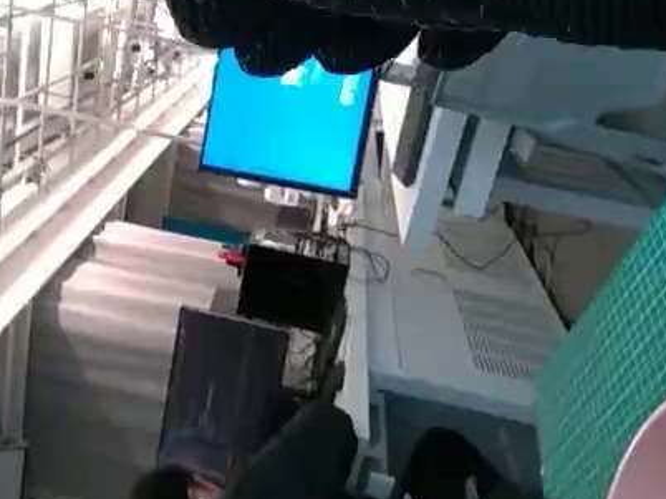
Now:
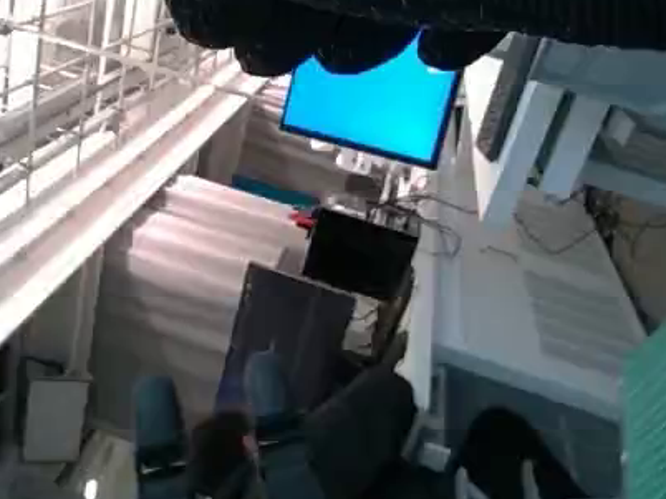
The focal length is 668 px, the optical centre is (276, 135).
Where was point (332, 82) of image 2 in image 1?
[245, 120]
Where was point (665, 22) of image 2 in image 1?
on the gripper
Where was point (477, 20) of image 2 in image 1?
on the gripper
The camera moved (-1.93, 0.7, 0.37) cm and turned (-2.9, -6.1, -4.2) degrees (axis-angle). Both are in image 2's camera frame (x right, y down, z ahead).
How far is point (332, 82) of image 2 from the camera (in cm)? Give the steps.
Match in image 1: (245, 120)
Lens distortion: small
With the camera's turn undone = (245, 120) rotated by (2.9, 6.1, 4.2) degrees = (319, 86)
Disparity in x = 319 - 332 = -13 px
Pixels from centre = 319 - 276 = 43 px
Depth = (focal length * move right - pixels from centre * move ahead) / disparity = (668 * (-1.93) - 43 * 0.37) / (-13) = (-1289.24 - 15.91) / (-13) = -1305.15 / (-13) = 100.4 cm
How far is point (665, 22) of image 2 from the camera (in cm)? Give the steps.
Match in image 1: it moves with the camera, so can't triangulate
Depth ~ 5.5 cm
